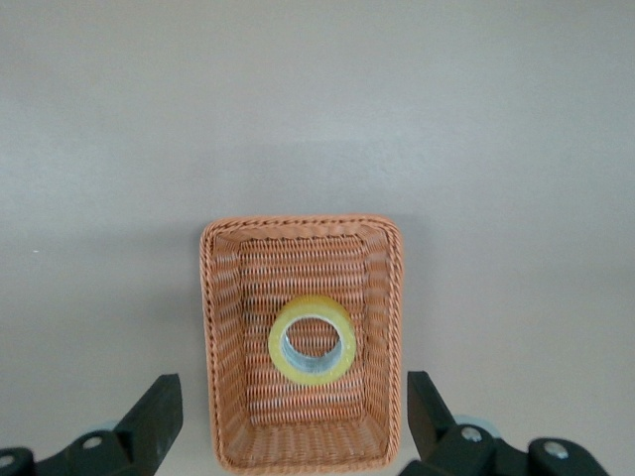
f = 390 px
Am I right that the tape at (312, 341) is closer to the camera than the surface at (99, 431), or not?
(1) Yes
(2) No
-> (2) No
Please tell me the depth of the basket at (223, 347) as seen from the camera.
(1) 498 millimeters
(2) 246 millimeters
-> (1) 498 millimeters
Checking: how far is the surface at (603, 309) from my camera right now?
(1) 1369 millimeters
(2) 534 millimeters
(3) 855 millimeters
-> (2) 534 millimeters
